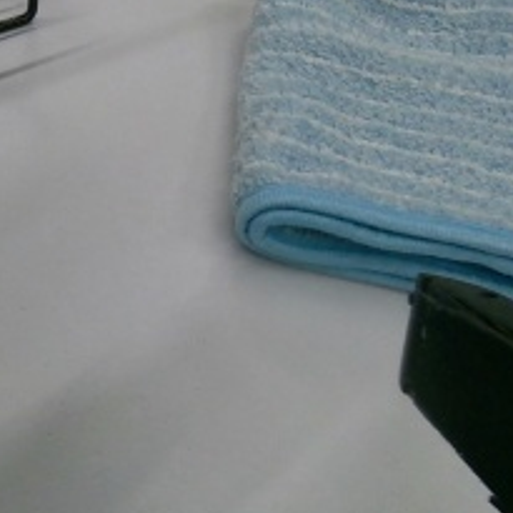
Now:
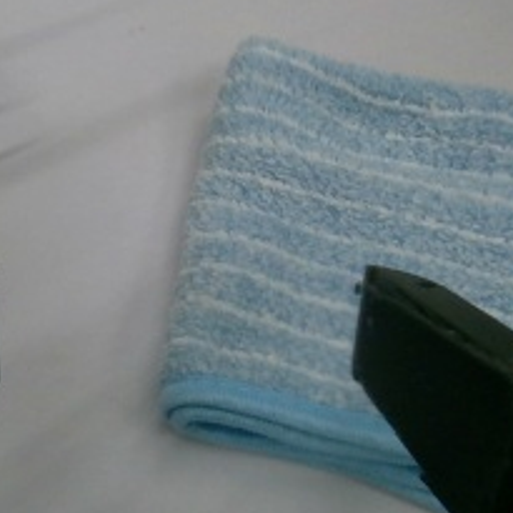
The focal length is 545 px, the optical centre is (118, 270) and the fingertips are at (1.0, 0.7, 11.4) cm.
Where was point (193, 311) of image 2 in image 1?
[261, 143]
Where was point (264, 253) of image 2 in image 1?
[315, 107]
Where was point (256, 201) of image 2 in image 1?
[302, 73]
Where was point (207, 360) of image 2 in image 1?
[280, 175]
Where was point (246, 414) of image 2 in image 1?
[320, 212]
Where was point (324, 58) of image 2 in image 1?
out of view
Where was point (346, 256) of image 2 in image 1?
[386, 114]
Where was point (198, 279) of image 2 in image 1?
[261, 123]
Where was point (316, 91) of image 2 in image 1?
out of view
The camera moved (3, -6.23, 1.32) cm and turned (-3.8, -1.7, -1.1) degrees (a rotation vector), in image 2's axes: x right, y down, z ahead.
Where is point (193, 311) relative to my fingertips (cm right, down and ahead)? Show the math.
Same point in image 1: (261, 143)
Lens distortion: small
Corrected for the turn = (261, 143) rotated by (3.8, 1.7, 1.1) degrees = (284, 106)
Parallax in y = 106 - 311 = -205 px
Pixels from centre = 106 - 270 = -164 px
Depth = (focal length * move down - pixels from centre * move ahead) / parallax = (545 * (-6.23) - (-164) * 1.32) / (-205) = (-3395.35 - (-216.48)) / (-205) = -3178.87 / (-205) = 15.5 cm
Right of the camera = (x - centre x) * depth / focal length = (193 - 118) * 15.5 / 545 = 2.1 cm
Down from the camera = (y - centre y) * depth / focal length = (311 - 270) * 15.5 / 545 = 1.2 cm
From the fingertips = (right, down, depth) - fingertips = (2.1, 1.2, 15.5) - (1.0, 0.7, 11.4) = (1.1, 0.5, 4.1) cm
Between the fingers? no
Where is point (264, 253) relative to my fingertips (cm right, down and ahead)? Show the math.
Same point in image 1: (315, 107)
Lens distortion: small
Corrected for the turn = (315, 107) rotated by (3.8, 1.7, 1.1) degrees = (342, 69)
Parallax in y = 69 - 253 = -184 px
Pixels from centre = 69 - 270 = -201 px
Depth = (focal length * move down - pixels from centre * move ahead) / parallax = (545 * (-6.23) - (-201) * 1.32) / (-184) = (-3395.35 - (-265.32)) / (-184) = -3130.03 / (-184) = 17.0 cm
Right of the camera = (x - centre x) * depth / focal length = (264 - 118) * 17.0 / 545 = 4.6 cm
Down from the camera = (y - centre y) * depth / focal length = (253 - 270) * 17.0 / 545 = -0.5 cm
From the fingertips = (right, down, depth) - fingertips = (4.6, -0.5, 17.0) - (1.0, 0.7, 11.4) = (3.6, -1.2, 5.6) cm
Between the fingers? no
